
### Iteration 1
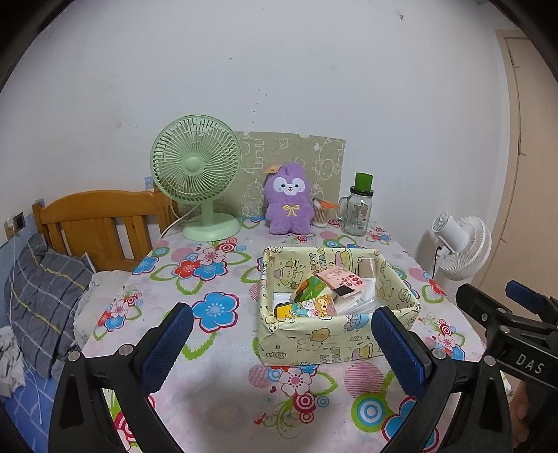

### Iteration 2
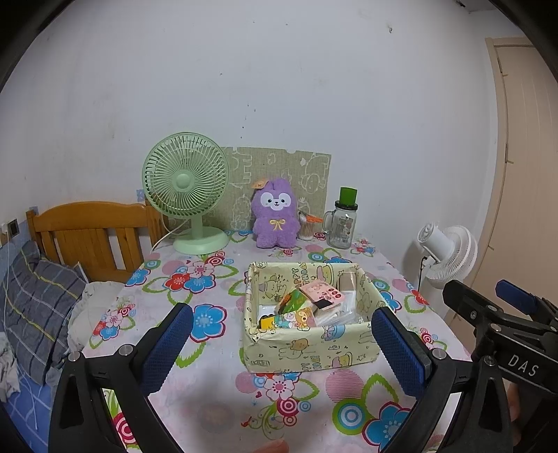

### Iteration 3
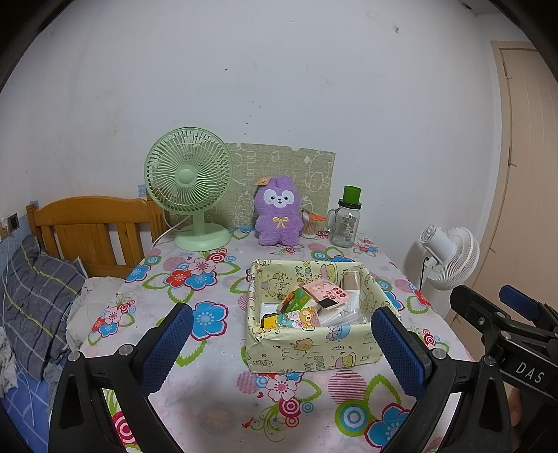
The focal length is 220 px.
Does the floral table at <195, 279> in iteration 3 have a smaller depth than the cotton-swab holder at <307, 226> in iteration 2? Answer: yes
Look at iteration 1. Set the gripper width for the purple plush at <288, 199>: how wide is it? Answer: 12.5 cm
